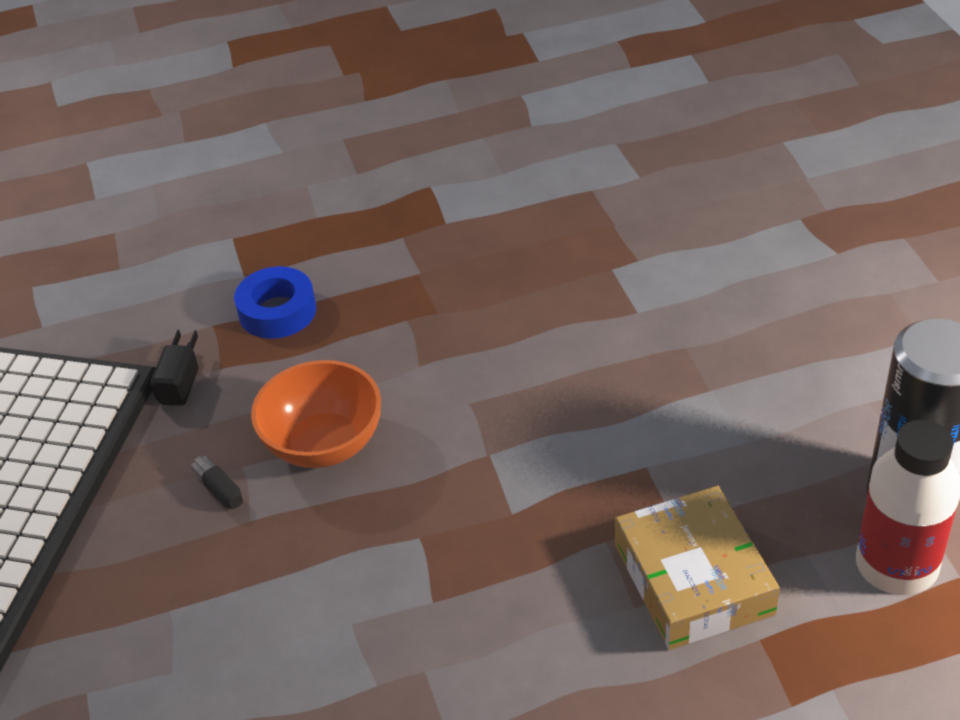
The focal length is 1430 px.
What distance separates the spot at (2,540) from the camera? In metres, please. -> 0.902 meters
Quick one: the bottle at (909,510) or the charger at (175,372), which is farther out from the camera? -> The charger
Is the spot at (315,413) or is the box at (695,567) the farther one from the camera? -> The spot at (315,413)
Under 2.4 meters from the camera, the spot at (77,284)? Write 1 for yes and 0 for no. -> 1
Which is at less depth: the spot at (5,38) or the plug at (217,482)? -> The plug at (217,482)
